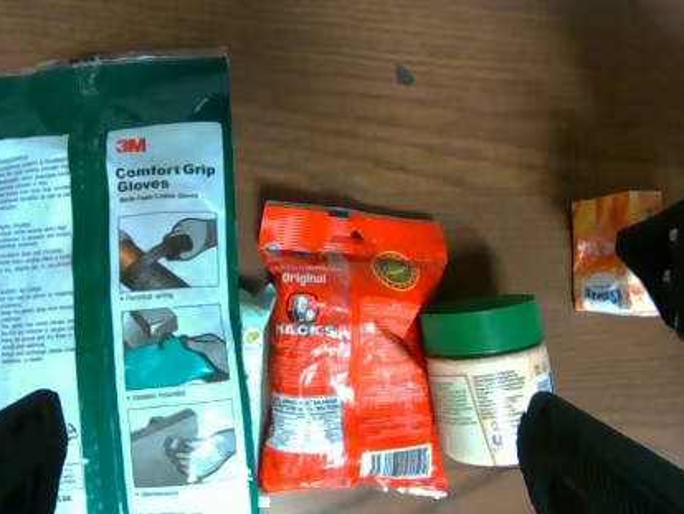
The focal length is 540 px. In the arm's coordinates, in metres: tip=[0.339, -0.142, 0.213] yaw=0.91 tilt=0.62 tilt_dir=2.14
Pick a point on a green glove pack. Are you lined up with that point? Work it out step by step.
Green glove pack: at (113, 280)
Going straight down, the gripper lands at: (202, 341)
Offset right in the image ≈ -0.045 m
Offset up in the image ≈ 0.030 m
Image right, in the arm's axes = (cos(yaw), sin(yaw)) = (cos(0.91), sin(0.91)) = (0.614, 0.790)
Image up, in the arm's axes = (-sin(yaw), cos(yaw)) = (-0.790, 0.614)
Move = offset right × image right + offset up × image up = -0.045 × (0.614, 0.790) + 0.030 × (-0.790, 0.614) = (-0.051, -0.017) m
Target = tip + move = (0.339, -0.142) + (-0.051, -0.017) = (0.288, -0.159) m
Distance to move = √((-0.051)² + (-0.017)²) = 0.054 m
Lined up (within 0.02 m)? 0.054 ≥ 0.02, so no
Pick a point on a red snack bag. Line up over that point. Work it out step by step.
Red snack bag: at (352, 346)
Going straight down, the gripper lands at: (202, 341)
Offset right in the image ≈ 0.081 m
Offset up in the image ≈ -0.004 m
Image right, in the arm's axes = (cos(yaw), sin(yaw)) = (cos(0.91), sin(0.91)) = (0.614, 0.790)
Image up, in the arm's axes = (-sin(yaw), cos(yaw)) = (-0.790, 0.614)
Move = offset right × image right + offset up × image up = 0.081 × (0.614, 0.790) + (-0.004) × (-0.790, 0.614) = (0.053, 0.062) m
Target = tip + move = (0.339, -0.142) + (0.053, 0.062) = (0.392, -0.080) m
Distance to move = √(0.053² + 0.062²) = 0.082 m
Lined up before moving (within 0.02 m)? 0.082 ≥ 0.02, so no
